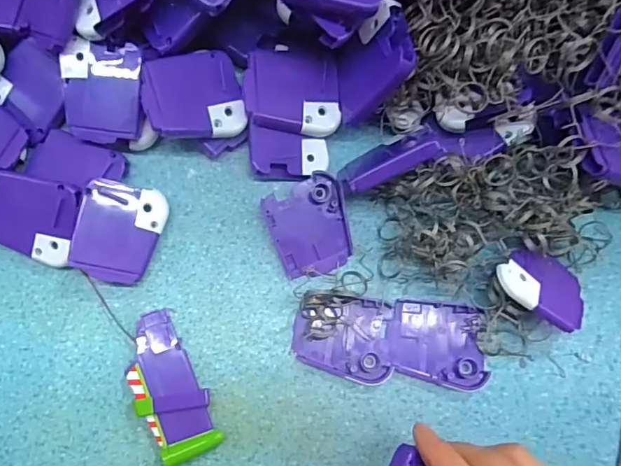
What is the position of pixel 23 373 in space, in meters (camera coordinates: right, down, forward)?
(-0.179, 0.087, 0.279)

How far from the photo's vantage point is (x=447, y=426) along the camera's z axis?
0.984 feet

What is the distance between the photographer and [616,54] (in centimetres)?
28.3

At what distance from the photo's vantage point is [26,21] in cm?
30.1

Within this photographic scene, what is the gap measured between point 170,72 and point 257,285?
0.465ft

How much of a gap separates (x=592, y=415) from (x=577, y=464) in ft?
0.103

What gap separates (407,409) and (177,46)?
0.875 ft

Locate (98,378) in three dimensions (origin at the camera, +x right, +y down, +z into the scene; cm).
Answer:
(-13.3, 9.1, 28.3)

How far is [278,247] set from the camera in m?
0.311

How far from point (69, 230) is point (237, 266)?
4.17 inches

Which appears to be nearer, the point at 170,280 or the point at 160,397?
the point at 160,397

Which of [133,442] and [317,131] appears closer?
[133,442]

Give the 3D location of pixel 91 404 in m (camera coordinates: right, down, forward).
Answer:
(-0.136, 0.106, 0.279)

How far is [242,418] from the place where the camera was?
0.287m

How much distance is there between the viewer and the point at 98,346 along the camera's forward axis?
28.8cm

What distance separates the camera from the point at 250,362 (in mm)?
297

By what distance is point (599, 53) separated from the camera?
0.286 metres

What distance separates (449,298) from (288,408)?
12.5cm

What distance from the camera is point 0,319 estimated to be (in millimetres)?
285

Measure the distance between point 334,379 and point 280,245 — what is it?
0.092 meters
